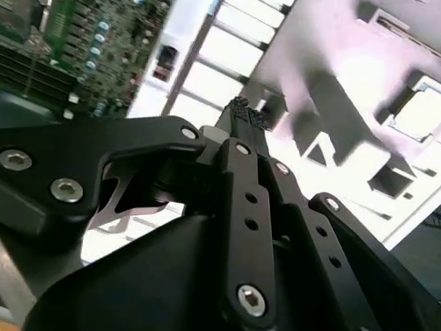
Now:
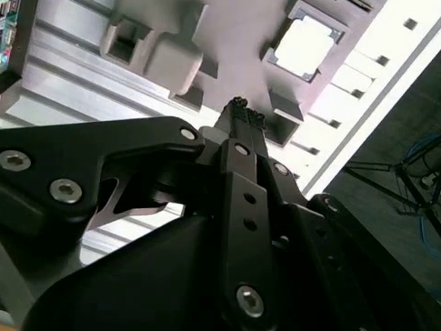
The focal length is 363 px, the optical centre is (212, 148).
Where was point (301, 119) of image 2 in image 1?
[414, 175]
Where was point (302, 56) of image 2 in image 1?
[419, 121]
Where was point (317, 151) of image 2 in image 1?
[411, 196]
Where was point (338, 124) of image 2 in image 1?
[434, 173]
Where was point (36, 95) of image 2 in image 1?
hidden
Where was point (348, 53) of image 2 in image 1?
out of view
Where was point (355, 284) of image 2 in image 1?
on the gripper
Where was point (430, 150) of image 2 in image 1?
out of view
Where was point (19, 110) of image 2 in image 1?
hidden
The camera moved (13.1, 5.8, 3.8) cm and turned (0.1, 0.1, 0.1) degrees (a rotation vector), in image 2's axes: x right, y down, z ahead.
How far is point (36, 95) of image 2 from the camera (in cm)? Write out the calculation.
Same point in image 1: hidden, so can't triangulate
Estimated depth ≈ 38.9 cm
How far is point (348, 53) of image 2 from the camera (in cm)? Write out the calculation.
Same point in image 1: out of view, so can't triangulate
Estimated depth ≈ 34.5 cm
